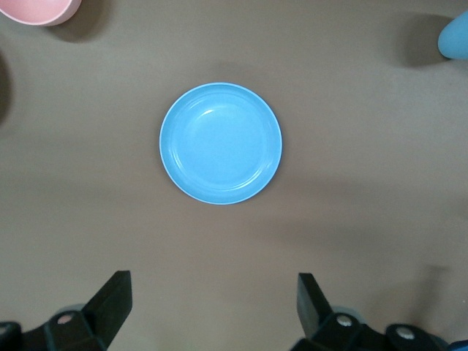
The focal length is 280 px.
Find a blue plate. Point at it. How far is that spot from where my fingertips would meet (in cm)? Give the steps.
Where the fingertips would meet: at (217, 279), depth ≈ 16.4 cm
Blue plate: at (220, 138), depth ≈ 47.3 cm
Ahead = object depth − fingertip depth = 47.3 − 16.4 = 30.9 cm
Right of the fingertips ≈ -1.5 cm
Down from the fingertips ≈ -12.3 cm
Straight-line distance = √(ahead² + right² + down²) = √(30.9² + (-1.5)² + (-12.3)²) = 33.3 cm
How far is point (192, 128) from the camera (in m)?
0.47
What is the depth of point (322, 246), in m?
0.52
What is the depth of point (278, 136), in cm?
45.9
